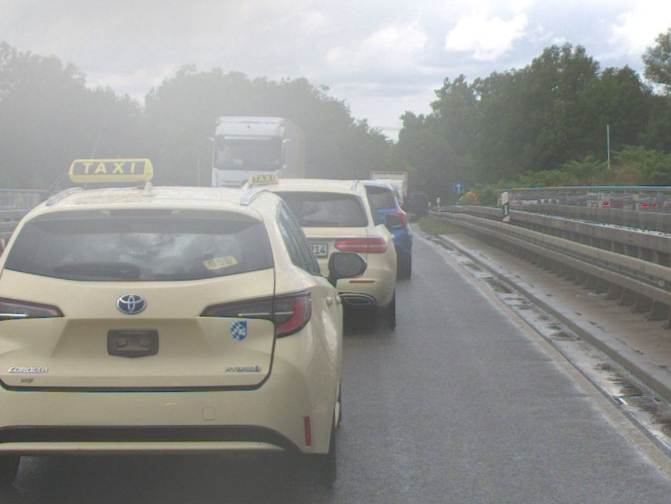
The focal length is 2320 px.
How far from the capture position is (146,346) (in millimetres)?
10046

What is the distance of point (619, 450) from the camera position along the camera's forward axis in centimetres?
1296

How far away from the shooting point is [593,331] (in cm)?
2239

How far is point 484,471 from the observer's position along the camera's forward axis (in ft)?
38.6

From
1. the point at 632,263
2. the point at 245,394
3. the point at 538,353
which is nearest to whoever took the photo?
the point at 245,394

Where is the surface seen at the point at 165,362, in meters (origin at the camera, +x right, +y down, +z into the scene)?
(-0.73, 0.47, 10.04)

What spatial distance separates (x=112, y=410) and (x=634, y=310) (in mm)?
14963

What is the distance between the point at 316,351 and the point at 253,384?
0.33 meters

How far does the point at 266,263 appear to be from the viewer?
10.1 metres

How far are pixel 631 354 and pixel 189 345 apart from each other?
9.59 metres

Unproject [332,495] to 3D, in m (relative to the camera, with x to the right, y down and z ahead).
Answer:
(-0.01, 1.05, 10.16)

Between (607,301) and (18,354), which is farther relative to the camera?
(607,301)

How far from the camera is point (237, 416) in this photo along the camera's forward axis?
9.95 meters

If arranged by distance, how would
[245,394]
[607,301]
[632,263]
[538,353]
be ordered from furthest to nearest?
[607,301] > [632,263] > [538,353] > [245,394]

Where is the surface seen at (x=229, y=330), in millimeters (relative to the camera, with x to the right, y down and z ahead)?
(-454, 335, 9989)

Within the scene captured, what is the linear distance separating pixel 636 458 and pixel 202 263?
2.59m

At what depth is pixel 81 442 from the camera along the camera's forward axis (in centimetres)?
1002

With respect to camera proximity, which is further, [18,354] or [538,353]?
[538,353]

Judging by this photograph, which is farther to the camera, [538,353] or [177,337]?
[538,353]

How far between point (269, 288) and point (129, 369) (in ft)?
2.33

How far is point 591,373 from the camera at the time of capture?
57.6 ft

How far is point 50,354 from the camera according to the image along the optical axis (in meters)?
9.97

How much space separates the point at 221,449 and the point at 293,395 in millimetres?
383
